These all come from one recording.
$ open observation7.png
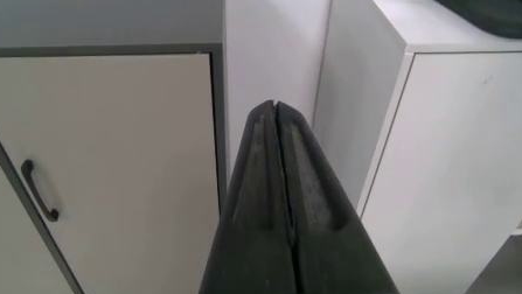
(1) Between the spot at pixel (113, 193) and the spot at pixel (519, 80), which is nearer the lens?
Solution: The spot at pixel (519, 80)
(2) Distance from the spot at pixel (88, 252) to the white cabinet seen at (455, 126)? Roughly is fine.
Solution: 21 inches
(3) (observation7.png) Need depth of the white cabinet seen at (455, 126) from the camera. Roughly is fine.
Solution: 18 inches
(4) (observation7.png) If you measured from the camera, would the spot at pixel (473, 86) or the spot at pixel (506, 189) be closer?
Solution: The spot at pixel (473, 86)
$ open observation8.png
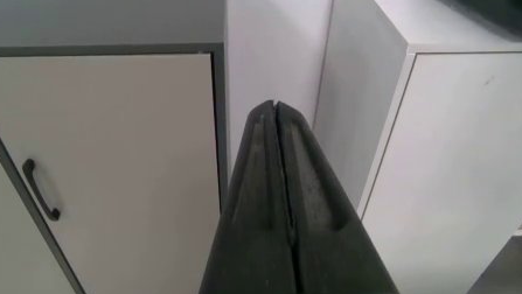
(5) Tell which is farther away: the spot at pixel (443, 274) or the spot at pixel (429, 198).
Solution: The spot at pixel (443, 274)
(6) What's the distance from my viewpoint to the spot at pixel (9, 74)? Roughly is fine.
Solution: 14 inches
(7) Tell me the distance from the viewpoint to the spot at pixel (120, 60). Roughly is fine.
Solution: 14 inches
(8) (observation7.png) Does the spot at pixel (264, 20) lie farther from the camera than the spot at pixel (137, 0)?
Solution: Yes
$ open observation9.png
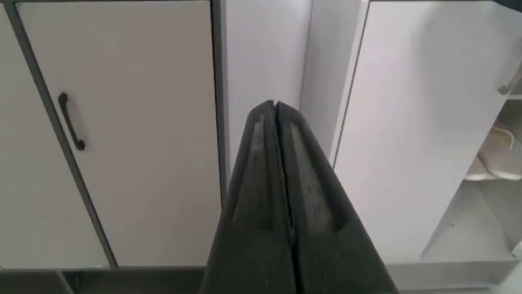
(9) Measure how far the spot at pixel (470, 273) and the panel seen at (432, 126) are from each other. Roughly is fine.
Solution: 23 inches
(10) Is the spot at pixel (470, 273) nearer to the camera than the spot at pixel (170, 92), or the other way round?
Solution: The spot at pixel (170, 92)
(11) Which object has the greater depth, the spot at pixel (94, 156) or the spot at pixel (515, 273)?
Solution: The spot at pixel (515, 273)
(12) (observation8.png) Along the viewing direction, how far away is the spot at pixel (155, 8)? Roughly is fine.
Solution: 16 inches
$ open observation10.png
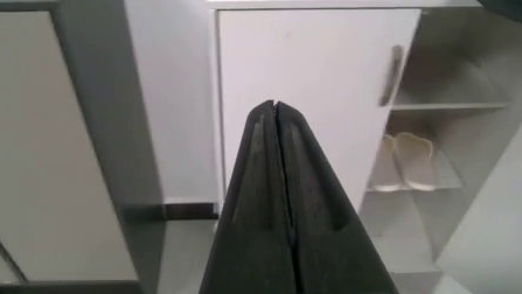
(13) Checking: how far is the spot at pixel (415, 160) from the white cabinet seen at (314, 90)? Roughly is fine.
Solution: 16 inches
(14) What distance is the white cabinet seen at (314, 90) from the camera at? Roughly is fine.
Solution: 21 inches
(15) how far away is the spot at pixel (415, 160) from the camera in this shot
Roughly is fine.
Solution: 33 inches
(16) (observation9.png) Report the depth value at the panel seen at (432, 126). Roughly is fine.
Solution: 25 inches
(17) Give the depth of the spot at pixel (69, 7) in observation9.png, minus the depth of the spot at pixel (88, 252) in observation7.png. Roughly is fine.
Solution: -4 inches
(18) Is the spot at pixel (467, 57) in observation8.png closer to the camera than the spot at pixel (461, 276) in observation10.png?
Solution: Yes
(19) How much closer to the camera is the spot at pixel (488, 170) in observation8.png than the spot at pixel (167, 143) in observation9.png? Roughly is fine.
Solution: 5 inches
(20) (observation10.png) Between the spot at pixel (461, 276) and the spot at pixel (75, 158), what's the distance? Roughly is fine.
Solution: 32 inches
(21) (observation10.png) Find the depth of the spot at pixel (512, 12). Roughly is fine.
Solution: 16 inches
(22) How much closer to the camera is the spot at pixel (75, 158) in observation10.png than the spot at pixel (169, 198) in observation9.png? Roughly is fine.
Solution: 5 inches
